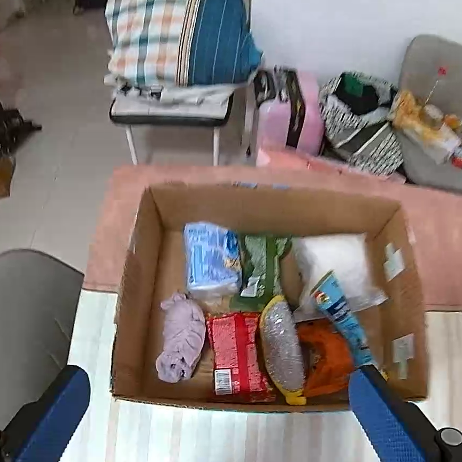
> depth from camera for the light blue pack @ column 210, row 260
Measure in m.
0.428 metres.
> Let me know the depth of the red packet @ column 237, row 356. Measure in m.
0.382 metres.
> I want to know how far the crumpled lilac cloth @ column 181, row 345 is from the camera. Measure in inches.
14.7 inches.
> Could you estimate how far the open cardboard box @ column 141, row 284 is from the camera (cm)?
39.9 centimetres.
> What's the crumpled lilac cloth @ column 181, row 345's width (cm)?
5.2 centimetres.
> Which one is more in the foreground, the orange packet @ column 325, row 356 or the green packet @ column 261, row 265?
The orange packet.
